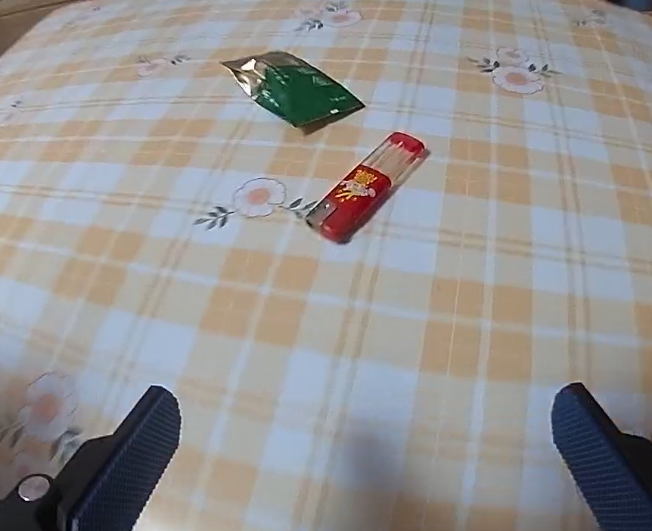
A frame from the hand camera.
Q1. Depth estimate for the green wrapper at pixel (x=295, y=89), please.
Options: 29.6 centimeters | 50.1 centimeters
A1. 29.6 centimeters

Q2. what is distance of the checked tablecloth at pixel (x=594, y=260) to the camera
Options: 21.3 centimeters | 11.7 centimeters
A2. 21.3 centimeters

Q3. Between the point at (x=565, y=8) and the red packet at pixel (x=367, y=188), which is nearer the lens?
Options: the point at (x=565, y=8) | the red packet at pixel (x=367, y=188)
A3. the red packet at pixel (x=367, y=188)

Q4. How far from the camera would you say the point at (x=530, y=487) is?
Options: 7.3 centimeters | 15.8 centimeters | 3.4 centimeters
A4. 15.8 centimeters

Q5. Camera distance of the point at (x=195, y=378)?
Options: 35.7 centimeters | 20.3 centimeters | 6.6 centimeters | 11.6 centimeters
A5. 20.3 centimeters

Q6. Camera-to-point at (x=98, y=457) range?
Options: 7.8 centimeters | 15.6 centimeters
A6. 7.8 centimeters

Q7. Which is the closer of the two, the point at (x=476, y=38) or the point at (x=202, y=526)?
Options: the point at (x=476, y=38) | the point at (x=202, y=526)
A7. the point at (x=202, y=526)

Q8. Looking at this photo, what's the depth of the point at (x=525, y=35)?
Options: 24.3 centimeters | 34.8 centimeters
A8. 34.8 centimeters

